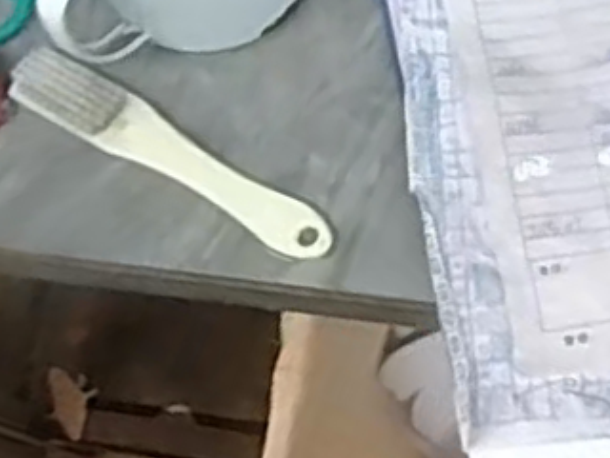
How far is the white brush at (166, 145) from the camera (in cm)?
48.4
